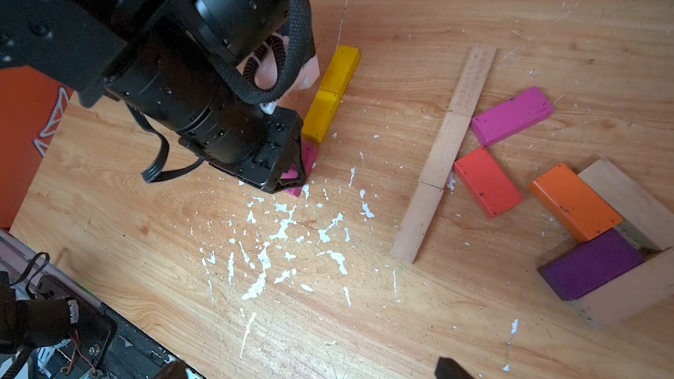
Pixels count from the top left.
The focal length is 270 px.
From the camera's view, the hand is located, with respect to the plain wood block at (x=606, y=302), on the left.
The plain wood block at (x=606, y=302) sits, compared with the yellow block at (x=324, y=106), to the right in the photo.
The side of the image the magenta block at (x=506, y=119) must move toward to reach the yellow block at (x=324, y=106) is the left.
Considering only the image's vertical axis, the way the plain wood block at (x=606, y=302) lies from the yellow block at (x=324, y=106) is down.
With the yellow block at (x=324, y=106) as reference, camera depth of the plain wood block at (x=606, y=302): closer.
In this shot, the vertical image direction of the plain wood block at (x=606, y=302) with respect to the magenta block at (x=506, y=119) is down.
